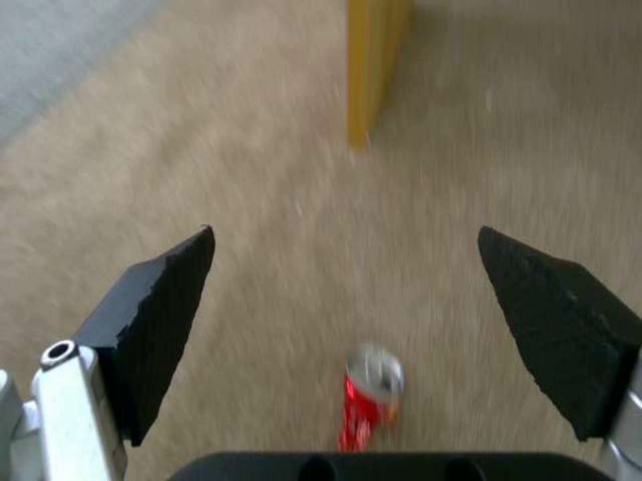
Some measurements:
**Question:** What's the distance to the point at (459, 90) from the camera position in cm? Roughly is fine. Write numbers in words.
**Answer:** Fifty-two centimetres.

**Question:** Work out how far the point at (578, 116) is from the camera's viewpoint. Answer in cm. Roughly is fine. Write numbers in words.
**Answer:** Forty-seven centimetres.

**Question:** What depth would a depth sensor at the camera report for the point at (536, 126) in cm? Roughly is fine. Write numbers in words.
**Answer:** Forty-seven centimetres.

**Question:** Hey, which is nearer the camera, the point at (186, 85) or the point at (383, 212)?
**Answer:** The point at (383, 212).

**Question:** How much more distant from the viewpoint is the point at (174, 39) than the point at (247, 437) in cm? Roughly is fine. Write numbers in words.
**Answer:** Thirty-nine centimetres.

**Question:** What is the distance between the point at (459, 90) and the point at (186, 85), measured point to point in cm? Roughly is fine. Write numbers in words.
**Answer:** Forty-seven centimetres.

